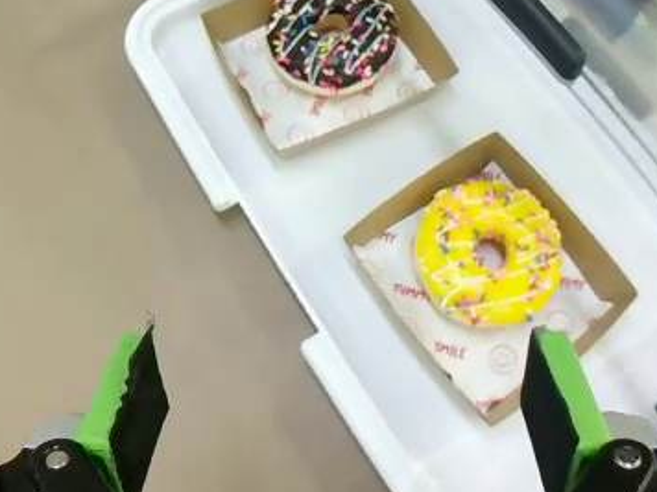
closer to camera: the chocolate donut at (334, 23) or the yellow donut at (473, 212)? yellow donut
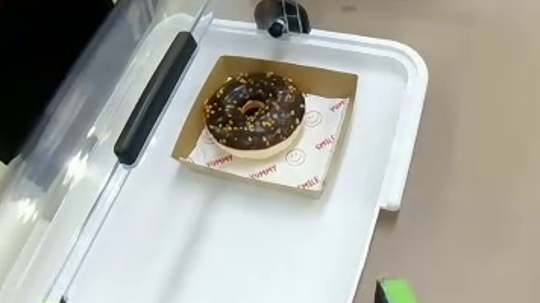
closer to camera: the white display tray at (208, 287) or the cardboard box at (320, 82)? white display tray
